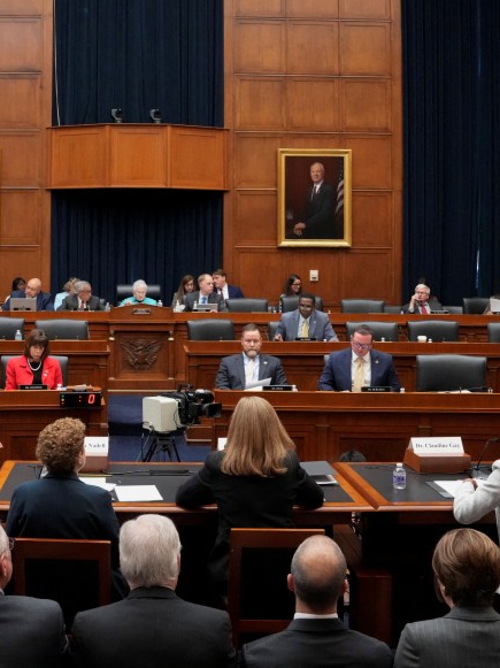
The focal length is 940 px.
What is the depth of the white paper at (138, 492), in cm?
421.9
